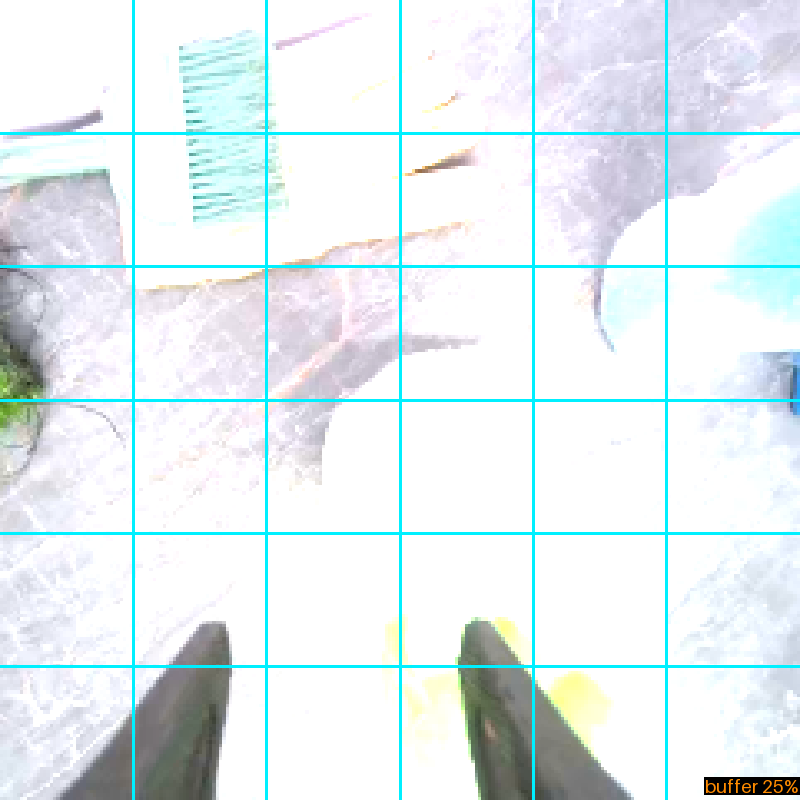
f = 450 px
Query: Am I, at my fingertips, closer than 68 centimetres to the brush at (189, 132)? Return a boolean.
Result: True
